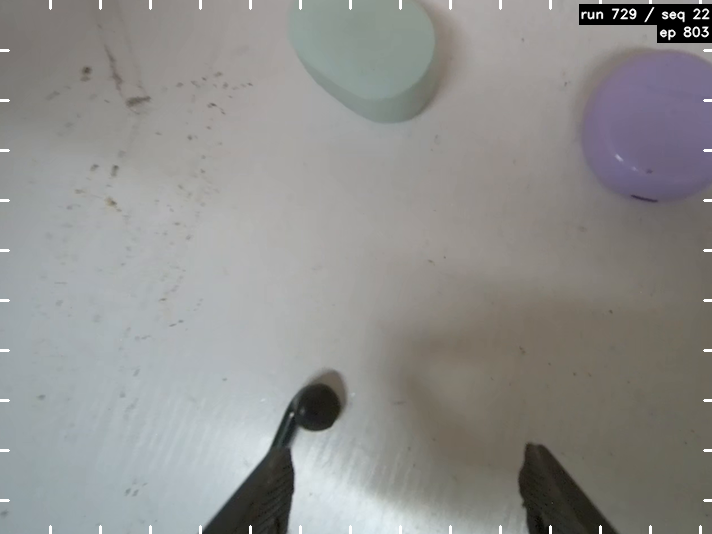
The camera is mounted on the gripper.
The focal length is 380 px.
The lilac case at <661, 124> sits 127 millimeters from the gripper's fingertips.
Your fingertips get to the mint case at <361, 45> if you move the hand 14 millimeters left, 88 millimeters up and 91 millimeters forward.
